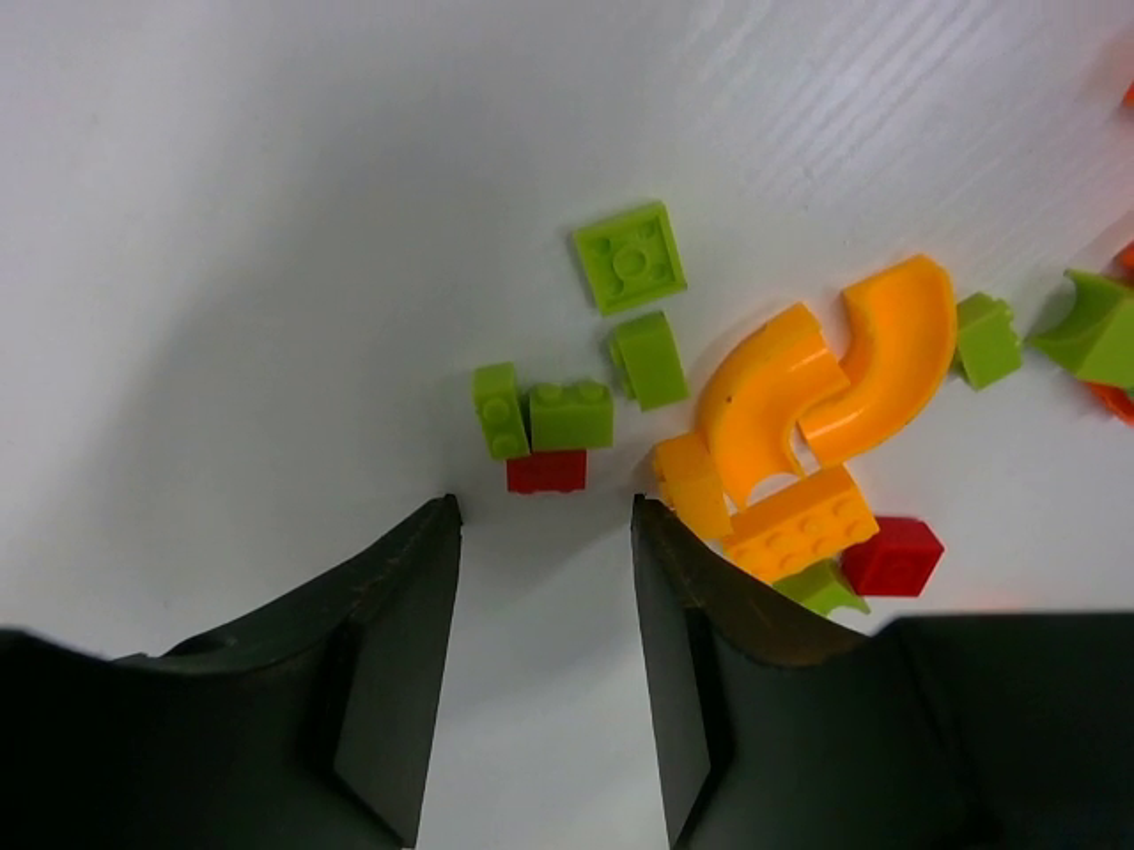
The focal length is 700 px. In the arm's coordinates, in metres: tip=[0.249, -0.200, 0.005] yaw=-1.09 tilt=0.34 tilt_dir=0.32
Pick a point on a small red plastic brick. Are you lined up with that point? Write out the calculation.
Small red plastic brick: pixel (892, 565)
Going straight down, the gripper lands at: (542, 507)
Offset right in the picture ~ 0.078 m
Offset up in the picture ~ -0.016 m
Picture right, in the arm's axes = (cos(yaw), sin(yaw)) = (cos(-1.09), sin(-1.09)) = (0.462, -0.887)
Picture up, in the arm's axes = (-sin(yaw), cos(yaw)) = (0.887, 0.462)
Move = offset right * picture right + offset up * picture up = 0.078 * (0.462, -0.887) + (-0.016) * (0.887, 0.462) = (0.022, -0.077) m
New position = tip + move = (0.249, -0.200) + (0.022, -0.077) = (0.271, -0.277) m
Length of the move = sqrt(0.022**2 + (-0.077)**2) = 0.080 m
Lined up (within 0.02 m)? 0.080 >= 0.02, so no
